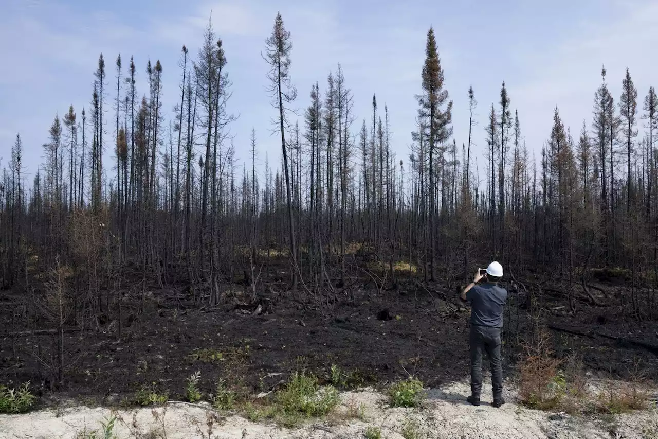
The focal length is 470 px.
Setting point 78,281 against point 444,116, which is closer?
point 78,281

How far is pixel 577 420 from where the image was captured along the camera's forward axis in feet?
18.7

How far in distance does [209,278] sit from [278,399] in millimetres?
10111

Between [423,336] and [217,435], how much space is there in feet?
22.0

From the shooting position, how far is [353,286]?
1636 cm

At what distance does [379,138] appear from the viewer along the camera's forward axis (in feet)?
98.6

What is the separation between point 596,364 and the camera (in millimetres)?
8625

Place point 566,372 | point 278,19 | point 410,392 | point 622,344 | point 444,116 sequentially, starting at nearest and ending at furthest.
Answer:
1. point 410,392
2. point 566,372
3. point 622,344
4. point 278,19
5. point 444,116

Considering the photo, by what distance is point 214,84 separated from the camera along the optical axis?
51.4 feet

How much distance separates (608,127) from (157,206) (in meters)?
26.3

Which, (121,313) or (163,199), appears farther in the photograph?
(163,199)

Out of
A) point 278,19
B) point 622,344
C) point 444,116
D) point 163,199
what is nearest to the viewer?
point 622,344

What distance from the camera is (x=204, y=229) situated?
1585 cm

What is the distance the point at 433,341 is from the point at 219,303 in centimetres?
678

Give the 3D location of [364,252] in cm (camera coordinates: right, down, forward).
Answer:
(188, 173, 2475)

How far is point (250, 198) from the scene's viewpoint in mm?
39000

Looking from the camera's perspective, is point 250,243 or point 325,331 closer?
point 325,331

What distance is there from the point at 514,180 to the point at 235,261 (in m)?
20.1

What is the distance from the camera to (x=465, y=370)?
822 centimetres

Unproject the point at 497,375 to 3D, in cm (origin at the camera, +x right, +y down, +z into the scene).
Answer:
(216, 199, 603)

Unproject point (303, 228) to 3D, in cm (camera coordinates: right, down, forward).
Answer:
(-129, 47, 2380)

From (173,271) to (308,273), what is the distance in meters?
6.31

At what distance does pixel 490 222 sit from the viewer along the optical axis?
3103 cm
